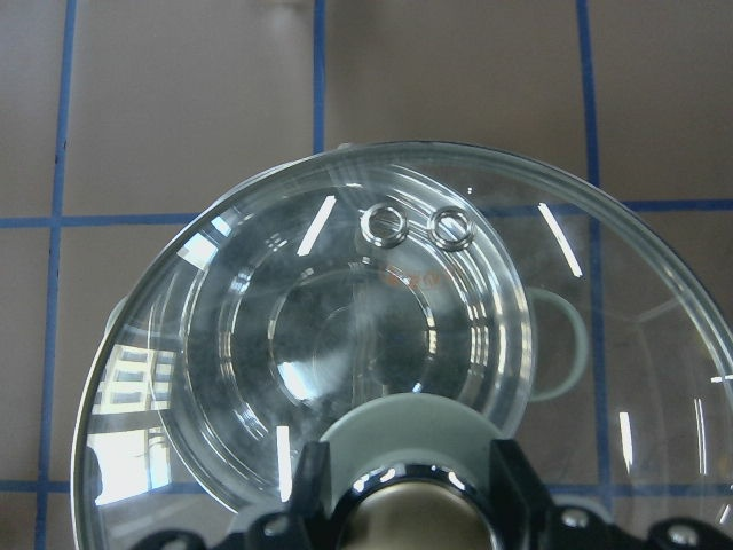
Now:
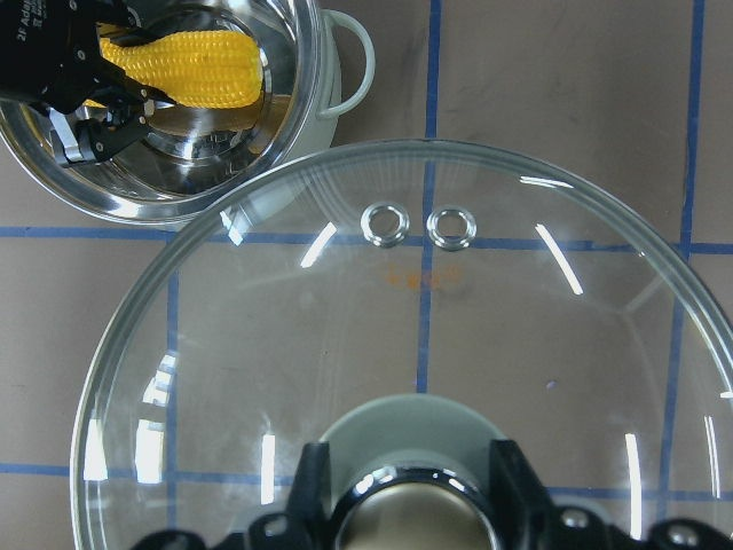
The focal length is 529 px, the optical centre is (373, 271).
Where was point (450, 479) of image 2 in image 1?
moved
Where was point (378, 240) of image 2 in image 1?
moved
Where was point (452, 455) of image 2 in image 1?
moved
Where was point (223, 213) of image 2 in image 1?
moved
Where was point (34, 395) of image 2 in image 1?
out of view
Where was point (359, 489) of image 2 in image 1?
moved
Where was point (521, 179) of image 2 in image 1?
moved
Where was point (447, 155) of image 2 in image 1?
moved
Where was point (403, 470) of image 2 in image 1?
moved
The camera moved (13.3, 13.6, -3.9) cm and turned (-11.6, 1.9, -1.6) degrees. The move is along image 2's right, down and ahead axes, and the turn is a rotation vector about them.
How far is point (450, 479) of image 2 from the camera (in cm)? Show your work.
Match in image 1: it moved, so can't triangulate
Depth by eye ≈ 13.3 cm
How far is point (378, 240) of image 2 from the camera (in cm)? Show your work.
Match in image 1: it moved, so can't triangulate
Depth by eye ≈ 25.9 cm
